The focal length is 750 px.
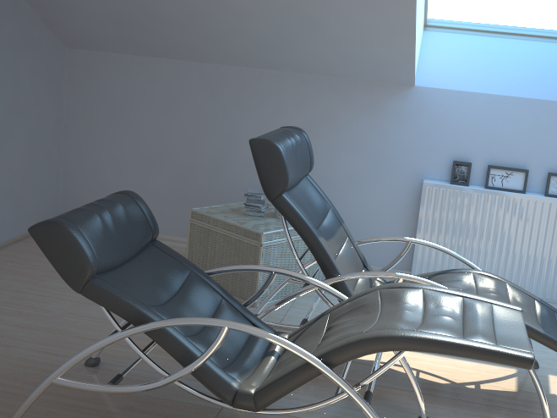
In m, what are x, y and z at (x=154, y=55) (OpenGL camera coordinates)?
(-1.00, 1.24, -6.06)

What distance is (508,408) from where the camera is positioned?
152 inches

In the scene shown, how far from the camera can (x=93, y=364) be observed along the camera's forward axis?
3.93 metres

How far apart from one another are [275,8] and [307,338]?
248 centimetres

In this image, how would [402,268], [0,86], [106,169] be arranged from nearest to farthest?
[0,86]
[402,268]
[106,169]

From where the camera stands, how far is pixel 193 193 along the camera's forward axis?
20.5 feet

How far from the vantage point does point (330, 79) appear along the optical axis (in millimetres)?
5798

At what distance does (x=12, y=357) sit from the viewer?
156 inches

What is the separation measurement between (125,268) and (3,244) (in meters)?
2.85

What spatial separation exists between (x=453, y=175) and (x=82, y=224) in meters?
3.34

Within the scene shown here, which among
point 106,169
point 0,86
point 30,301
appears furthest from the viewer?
point 106,169

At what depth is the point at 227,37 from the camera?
5.51m

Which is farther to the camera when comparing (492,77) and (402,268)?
(402,268)

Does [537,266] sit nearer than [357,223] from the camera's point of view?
Yes

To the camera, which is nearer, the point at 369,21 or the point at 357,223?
the point at 369,21

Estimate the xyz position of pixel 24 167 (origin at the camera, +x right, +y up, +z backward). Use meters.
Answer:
(-1.97, 0.32, -5.93)

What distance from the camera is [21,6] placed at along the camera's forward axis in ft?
18.2

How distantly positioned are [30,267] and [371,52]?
286 centimetres

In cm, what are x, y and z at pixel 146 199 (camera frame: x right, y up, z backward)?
(-111, 8, -635)

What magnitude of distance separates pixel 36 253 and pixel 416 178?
9.64 feet

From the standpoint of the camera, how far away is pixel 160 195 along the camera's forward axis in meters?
6.32

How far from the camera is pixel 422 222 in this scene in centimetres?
572

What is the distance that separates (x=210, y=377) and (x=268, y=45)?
10.2 ft
